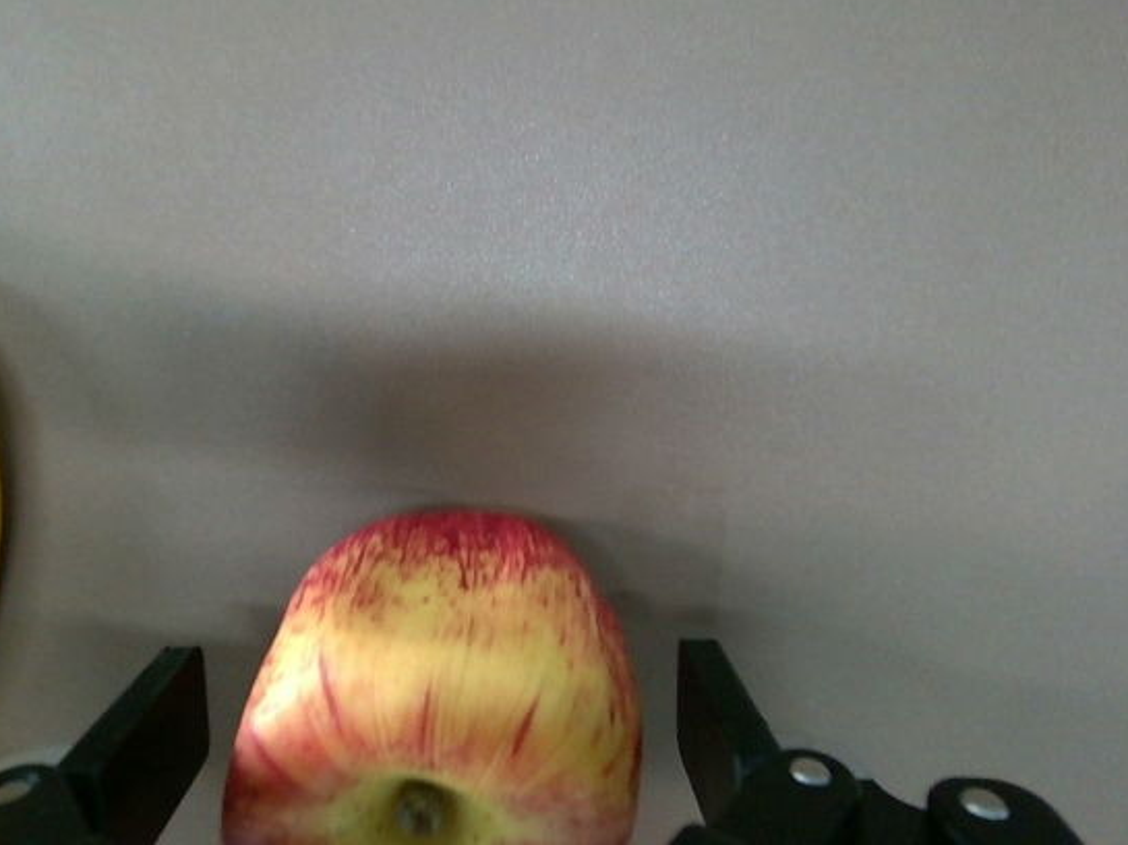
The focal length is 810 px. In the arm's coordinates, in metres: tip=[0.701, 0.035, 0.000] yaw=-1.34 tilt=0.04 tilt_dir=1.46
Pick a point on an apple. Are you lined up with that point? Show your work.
Apple: at (441, 698)
Where the gripper would land: (446, 660)
Gap right in the image: about 0.004 m
Gap up in the image: about 0.013 m (measured parallel to the ground, though from here the point appears below the landing spot)
Image right, in the arm's axes = (cos(yaw), sin(yaw)) = (cos(-1.34), sin(-1.34)) = (0.229, -0.973)
Image up, in the arm's axes = (-sin(yaw), cos(yaw)) = (0.973, 0.229)
Move = gap right * image right + gap up * image up = 0.004 * (0.229, -0.973) + 0.013 * (0.973, 0.229) = (0.014, -0.001) m
New position = tip + move = (0.701, 0.035) + (0.014, -0.001) = (0.715, 0.034) m
Length of the move = sqrt(0.014^2 + (-0.001)^2) = 0.014 m
Lined up (within 0.02 m)? 0.014 < 0.02, so yes
